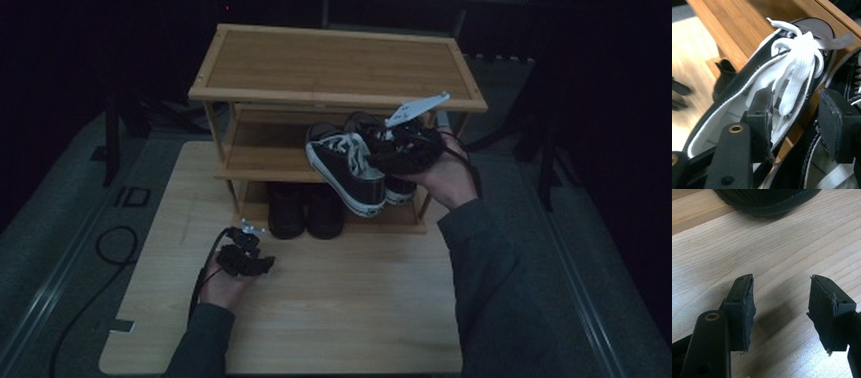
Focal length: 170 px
<question>Between the spot at pixel [687, 101] and the spot at pixel [798, 124], what's closest to the camera?</question>
<answer>the spot at pixel [798, 124]</answer>
<question>Between the spot at pixel [703, 33] and the spot at pixel [679, 96], what's closest to the camera?</question>
<answer>the spot at pixel [679, 96]</answer>
<question>Between the spot at pixel [702, 40] and the spot at pixel [800, 82], what's closest to the camera?</question>
<answer>the spot at pixel [800, 82]</answer>
<question>Depth reading at the spot at pixel [685, 36]?</question>
<answer>49.4cm</answer>
<question>Estimate the true distance between the spot at pixel [679, 96] and the spot at pixel [703, 33].</question>
<answer>21.0cm</answer>
<question>If I drew a straight line from the spot at pixel [702, 40] to the spot at pixel [687, 101], how long would it be?</question>
<answer>19.4cm</answer>
